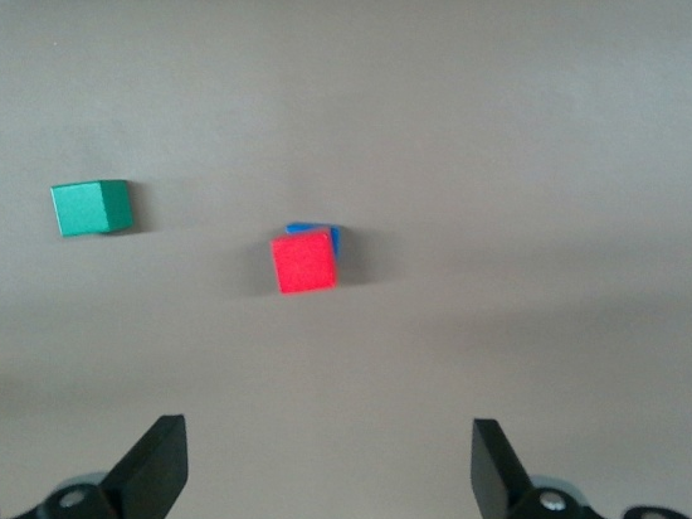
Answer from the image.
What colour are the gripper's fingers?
The gripper's fingers are black.
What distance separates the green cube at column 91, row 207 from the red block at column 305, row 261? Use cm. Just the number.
22.2
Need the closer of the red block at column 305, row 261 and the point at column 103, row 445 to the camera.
red block at column 305, row 261
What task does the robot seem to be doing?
Picking up or stacking coloured blocks.
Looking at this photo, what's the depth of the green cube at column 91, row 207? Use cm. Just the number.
47.7
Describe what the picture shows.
A gripper with two black fingers is above a plain grey surface holding a teal-green block on the left and a red block overlapping a blue one near the middle.
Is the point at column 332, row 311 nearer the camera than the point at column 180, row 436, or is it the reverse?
point at column 180, row 436
